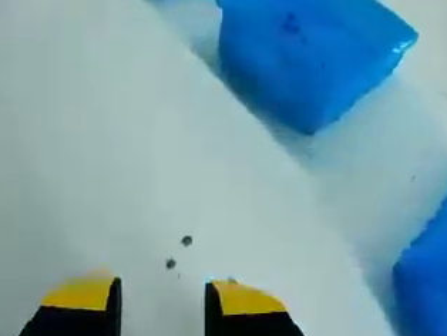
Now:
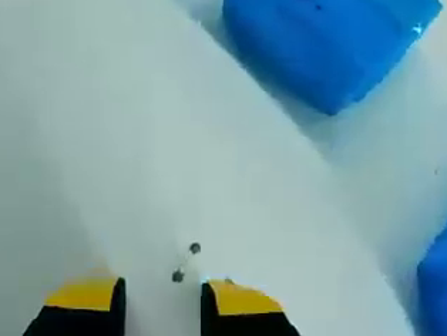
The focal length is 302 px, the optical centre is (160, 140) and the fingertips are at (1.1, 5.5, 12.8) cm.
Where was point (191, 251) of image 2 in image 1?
[183, 244]
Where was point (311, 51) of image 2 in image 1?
[293, 78]
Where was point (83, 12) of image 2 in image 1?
[96, 42]
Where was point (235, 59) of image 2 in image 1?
[227, 86]
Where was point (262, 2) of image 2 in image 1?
[253, 37]
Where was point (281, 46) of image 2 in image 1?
[268, 74]
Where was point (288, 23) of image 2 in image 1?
[275, 54]
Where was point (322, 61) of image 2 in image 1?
[303, 86]
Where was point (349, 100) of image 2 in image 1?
[327, 119]
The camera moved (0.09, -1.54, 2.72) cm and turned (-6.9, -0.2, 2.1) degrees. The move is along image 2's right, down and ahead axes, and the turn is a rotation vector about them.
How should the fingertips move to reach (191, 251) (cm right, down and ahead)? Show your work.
Same point in image 1: (183, 244)
Lens distortion: small
Corrected for the turn = (183, 244) rotated by (6.9, 0.2, -2.1) degrees = (186, 204)
Disparity in y = 204 - 251 = -47 px
Pixels from centre = 204 - 140 = 64 px
Depth = (focal length * move down - pixels from centre * move ahead) / disparity = (302 * (-1.54) - 64 * 2.72) / (-47) = (-465.08 - 174.08) / (-47) = -639.16 / (-47) = 13.6 cm
Right of the camera: about 1.5 cm
Down from the camera: about 5.3 cm
Offset = (right, down, depth) - fingertips = (1.5, 5.3, 13.6) - (1.1, 5.5, 12.8) = (0.4, -0.2, 0.8) cm
Between the fingers? maybe
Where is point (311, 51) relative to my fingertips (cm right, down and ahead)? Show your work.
Same point in image 1: (293, 78)
Lens distortion: too large to triangulate
Depth by eye: about 14.5 cm
Right of the camera: about 8.2 cm
Down from the camera: about -4.8 cm
Offset = (right, down, depth) - fingertips = (8.2, -4.8, 14.5) - (1.1, 5.5, 12.8) = (7.1, -10.3, 1.7) cm
Between the fingers? no
